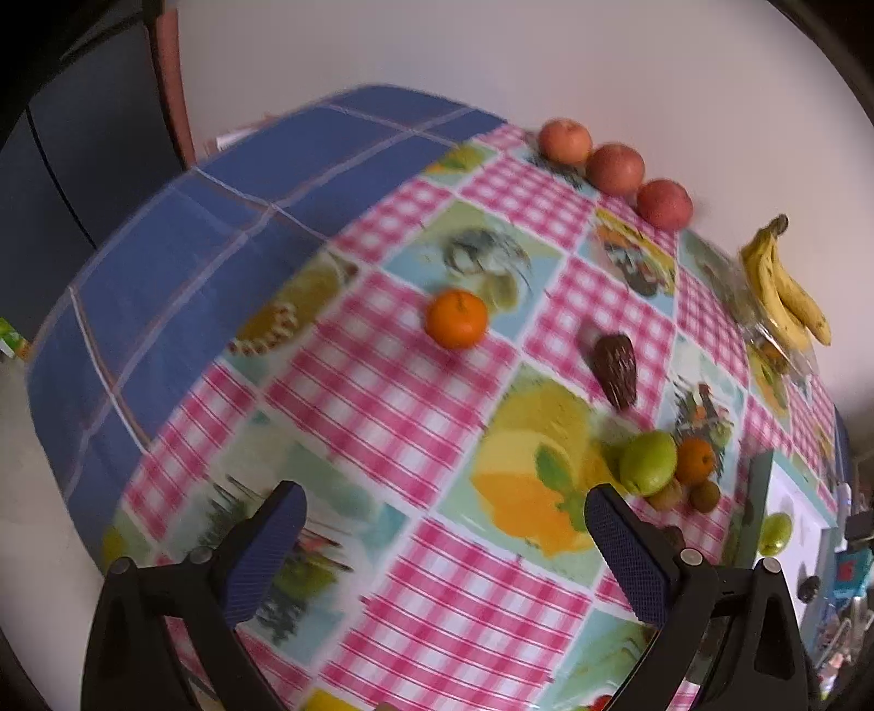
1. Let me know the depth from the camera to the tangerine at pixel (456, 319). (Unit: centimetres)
It's 19.6 cm away.
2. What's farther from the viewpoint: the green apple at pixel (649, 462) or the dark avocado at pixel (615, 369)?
It would be the dark avocado.
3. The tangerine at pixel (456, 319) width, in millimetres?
Around 40 mm across.
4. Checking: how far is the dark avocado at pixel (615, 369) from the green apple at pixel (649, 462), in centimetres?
My estimate is 6.9 cm.
